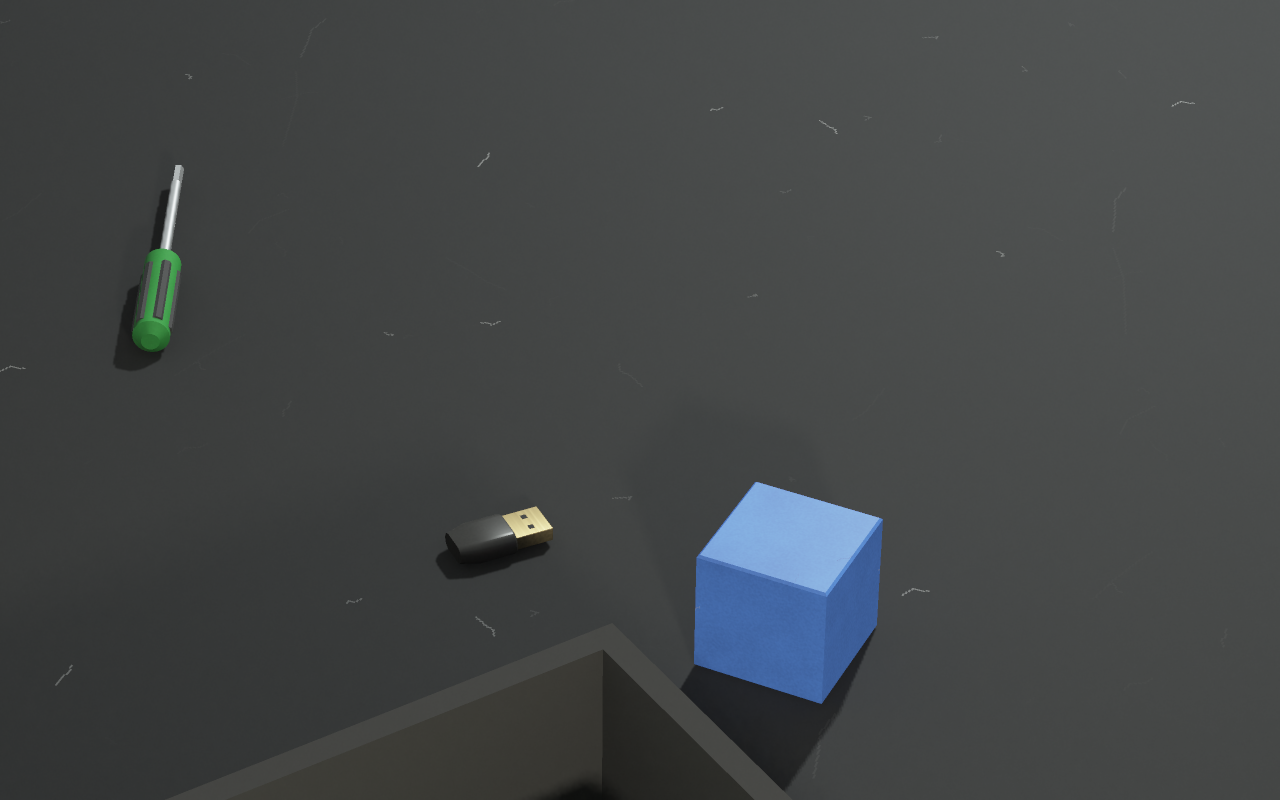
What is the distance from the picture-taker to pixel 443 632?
1120 millimetres

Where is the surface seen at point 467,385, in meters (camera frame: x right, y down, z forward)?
(-0.054, -0.005, 1.221)

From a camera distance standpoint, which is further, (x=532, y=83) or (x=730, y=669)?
(x=532, y=83)

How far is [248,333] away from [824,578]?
250 millimetres

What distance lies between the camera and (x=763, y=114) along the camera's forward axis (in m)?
1.355

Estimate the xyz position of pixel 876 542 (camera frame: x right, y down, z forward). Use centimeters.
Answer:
(6.7, 4.0, 110.2)

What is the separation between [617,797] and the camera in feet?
3.334

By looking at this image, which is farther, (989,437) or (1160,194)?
(1160,194)

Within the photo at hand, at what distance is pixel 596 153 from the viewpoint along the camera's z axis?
1.333m

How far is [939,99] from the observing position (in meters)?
1.365

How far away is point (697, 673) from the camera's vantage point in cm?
110.6

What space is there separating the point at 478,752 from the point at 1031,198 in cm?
39.9

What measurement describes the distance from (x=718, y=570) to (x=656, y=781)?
0.106 metres

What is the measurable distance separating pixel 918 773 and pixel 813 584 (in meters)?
0.059

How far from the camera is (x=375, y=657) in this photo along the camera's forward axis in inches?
43.72

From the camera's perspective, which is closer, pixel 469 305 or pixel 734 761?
pixel 734 761

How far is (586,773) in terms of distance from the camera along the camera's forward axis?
1016 millimetres
